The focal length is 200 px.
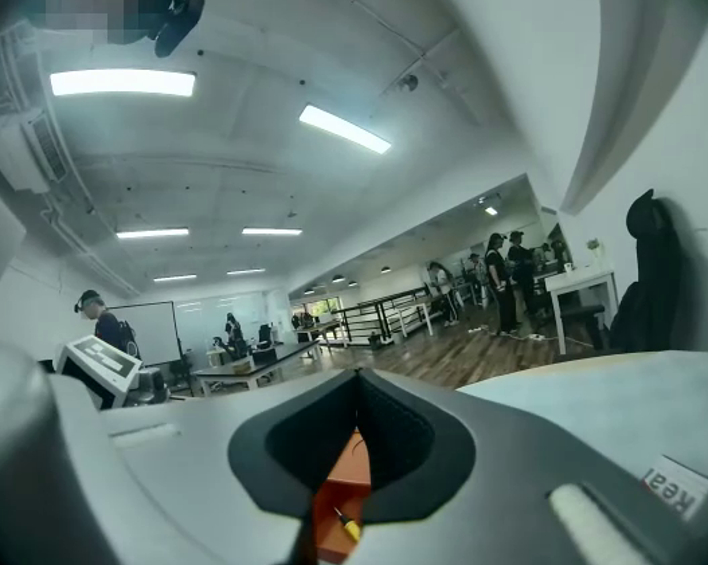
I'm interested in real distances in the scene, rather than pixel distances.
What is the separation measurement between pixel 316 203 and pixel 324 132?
6.371ft

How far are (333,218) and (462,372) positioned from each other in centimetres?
443.3

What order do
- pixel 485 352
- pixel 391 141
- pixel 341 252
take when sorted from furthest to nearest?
1. pixel 341 252
2. pixel 391 141
3. pixel 485 352

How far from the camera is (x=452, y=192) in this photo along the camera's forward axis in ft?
9.75

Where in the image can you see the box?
[333, 498]

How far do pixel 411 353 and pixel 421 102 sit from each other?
378.6cm

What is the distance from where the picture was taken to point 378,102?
77.45 inches

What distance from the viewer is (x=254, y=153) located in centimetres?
250.0

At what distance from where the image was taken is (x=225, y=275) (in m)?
5.35

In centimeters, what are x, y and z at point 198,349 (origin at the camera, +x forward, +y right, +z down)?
(482.4, -438.4, 192.0)

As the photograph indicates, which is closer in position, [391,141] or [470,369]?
[470,369]

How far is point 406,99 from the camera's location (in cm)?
193.5

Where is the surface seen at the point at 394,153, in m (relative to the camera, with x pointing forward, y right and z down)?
(2.992, 0.665, -2.154)

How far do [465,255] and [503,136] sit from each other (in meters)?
3.26

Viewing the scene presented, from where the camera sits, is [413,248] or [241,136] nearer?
[241,136]

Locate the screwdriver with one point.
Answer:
[347,526]

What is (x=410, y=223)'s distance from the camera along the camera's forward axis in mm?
3698

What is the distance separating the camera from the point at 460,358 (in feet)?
8.07

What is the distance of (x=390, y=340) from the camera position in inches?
170.75
